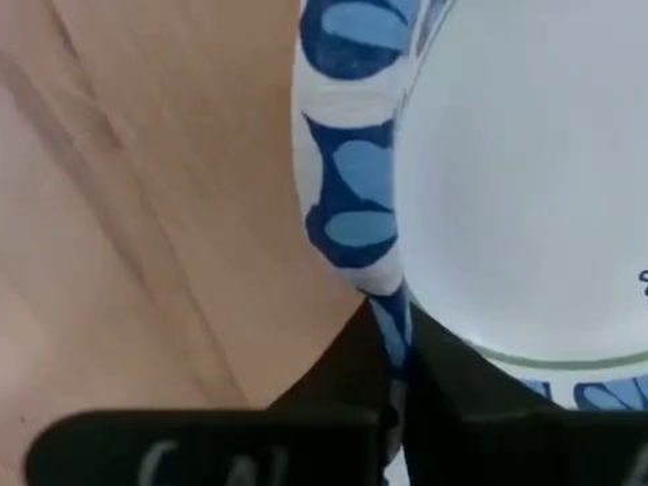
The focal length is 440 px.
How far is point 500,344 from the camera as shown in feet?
0.416

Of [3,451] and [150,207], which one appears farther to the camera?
[3,451]

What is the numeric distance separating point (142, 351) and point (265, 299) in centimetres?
3.5

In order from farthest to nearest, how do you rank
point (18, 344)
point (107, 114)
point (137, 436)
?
point (18, 344) > point (107, 114) > point (137, 436)

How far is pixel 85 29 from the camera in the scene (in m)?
0.083

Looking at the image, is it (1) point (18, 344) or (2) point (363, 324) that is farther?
(1) point (18, 344)

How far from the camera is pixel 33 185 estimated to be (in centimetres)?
9.5

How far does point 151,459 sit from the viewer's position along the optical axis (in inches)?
1.44

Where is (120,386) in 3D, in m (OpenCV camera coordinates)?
(-0.055, 0.039, 0.122)

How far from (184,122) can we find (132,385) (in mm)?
74

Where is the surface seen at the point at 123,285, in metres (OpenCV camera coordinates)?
(-0.047, 0.010, 0.106)

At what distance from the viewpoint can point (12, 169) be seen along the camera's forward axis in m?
0.094

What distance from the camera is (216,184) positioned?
0.096 meters

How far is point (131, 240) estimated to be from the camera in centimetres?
10.1

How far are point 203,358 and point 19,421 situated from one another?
0.059 meters

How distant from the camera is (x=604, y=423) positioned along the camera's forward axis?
33 mm

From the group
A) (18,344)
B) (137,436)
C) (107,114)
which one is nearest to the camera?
(137,436)

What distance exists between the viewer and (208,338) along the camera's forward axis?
113 mm

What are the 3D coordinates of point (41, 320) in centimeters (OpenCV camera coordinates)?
(-6.8, 1.9, 11.0)

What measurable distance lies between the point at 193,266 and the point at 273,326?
25 millimetres

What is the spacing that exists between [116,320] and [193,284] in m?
0.022

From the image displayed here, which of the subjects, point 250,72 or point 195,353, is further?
point 195,353

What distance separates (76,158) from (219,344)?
54mm
